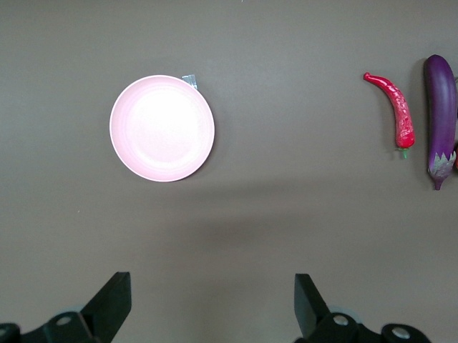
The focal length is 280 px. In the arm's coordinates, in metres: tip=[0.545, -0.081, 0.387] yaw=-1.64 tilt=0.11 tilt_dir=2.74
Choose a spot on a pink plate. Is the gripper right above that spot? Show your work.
Pink plate: at (162, 128)
Going straight down, the gripper lands at: (233, 168)
Offset right in the picture: about -0.134 m
Offset up in the picture: about 0.081 m
Picture right, in the arm's axes = (cos(yaw), sin(yaw)) = (cos(-1.64), sin(-1.64)) = (-0.069, -0.998)
Picture up, in the arm's axes = (-sin(yaw), cos(yaw)) = (0.998, -0.069)
Move = offset right * picture right + offset up * picture up = -0.134 * (-0.069, -0.998) + 0.081 * (0.998, -0.069) = (0.090, 0.128) m
Target = tip + move = (0.545, -0.081) + (0.090, 0.128) = (0.635, 0.047) m
Length of the move = sqrt(0.090^2 + 0.128^2) = 0.156 m
Lined up (within 0.02 m)? 0.156 >= 0.02, so no
